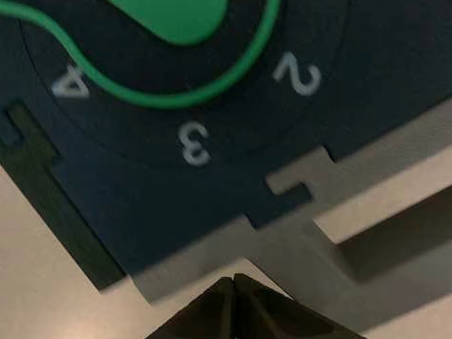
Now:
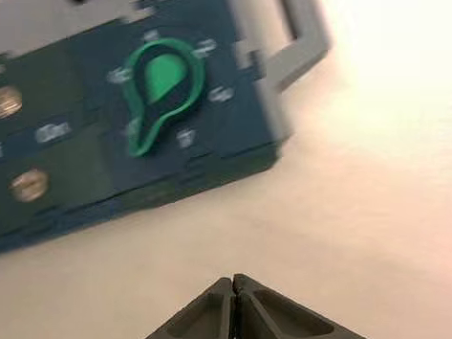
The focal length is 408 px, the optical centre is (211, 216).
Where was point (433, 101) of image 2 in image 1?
out of view
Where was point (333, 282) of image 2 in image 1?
out of view
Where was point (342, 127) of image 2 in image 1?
out of view
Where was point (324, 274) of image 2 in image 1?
out of view
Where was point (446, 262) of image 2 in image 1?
out of view
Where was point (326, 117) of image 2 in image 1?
out of view
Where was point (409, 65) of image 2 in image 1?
out of view
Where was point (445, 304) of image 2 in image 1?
out of view
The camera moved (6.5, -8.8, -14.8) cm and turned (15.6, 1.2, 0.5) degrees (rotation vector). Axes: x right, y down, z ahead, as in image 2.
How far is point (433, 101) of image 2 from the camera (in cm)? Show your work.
Same point in image 1: out of view, so can't triangulate
Depth ≈ 30.8 cm
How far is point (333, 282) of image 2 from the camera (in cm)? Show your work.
Same point in image 1: out of view, so can't triangulate
Depth ≈ 32.0 cm
